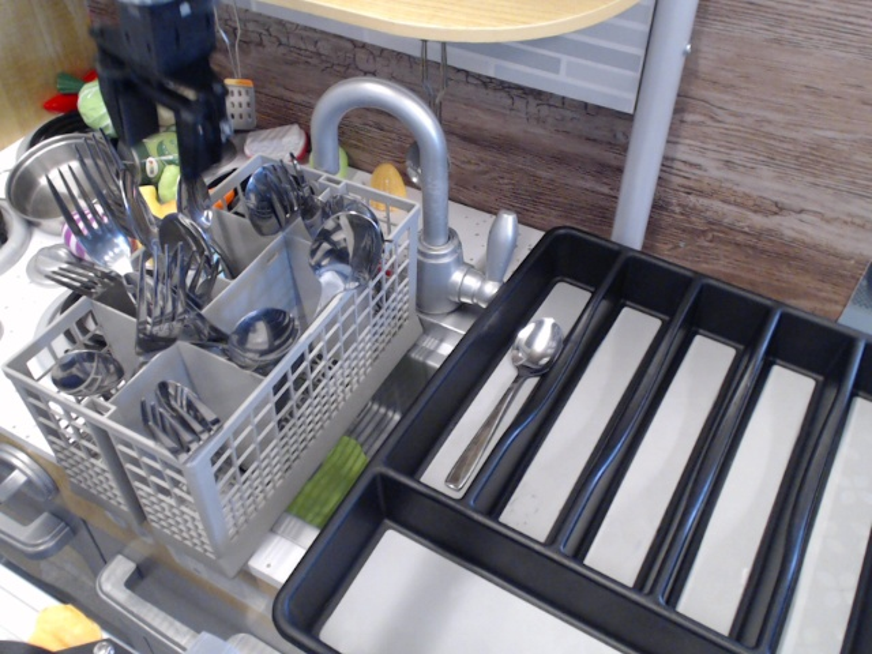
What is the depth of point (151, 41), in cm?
44.8
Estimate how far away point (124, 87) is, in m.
0.496
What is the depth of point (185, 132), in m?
0.474
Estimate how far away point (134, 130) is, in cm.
51.9
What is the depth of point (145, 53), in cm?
45.8
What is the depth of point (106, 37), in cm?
48.3
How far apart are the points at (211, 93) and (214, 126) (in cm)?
2.2
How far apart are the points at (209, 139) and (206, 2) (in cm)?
7.7
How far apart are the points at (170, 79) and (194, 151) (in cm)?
4.2
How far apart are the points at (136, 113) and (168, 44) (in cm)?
7.3
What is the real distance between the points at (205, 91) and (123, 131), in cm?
8.7
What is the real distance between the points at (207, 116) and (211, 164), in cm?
4.5
